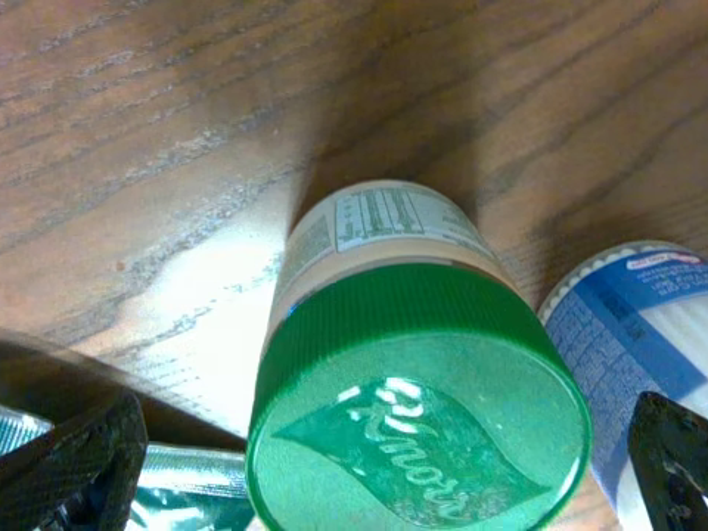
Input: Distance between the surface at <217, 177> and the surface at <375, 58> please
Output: The surface at <217, 177> and the surface at <375, 58> are 59 millimetres apart.
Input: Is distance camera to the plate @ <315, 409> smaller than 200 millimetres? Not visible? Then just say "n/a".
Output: n/a
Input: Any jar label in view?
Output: yes
